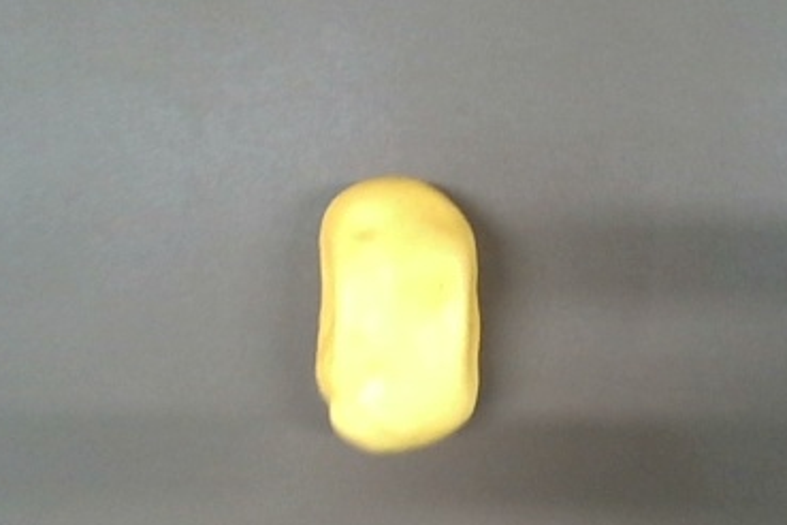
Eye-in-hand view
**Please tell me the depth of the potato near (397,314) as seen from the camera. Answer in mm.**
~256 mm

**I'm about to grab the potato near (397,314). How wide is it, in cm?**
~5.1 cm

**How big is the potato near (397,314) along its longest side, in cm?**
~8.8 cm

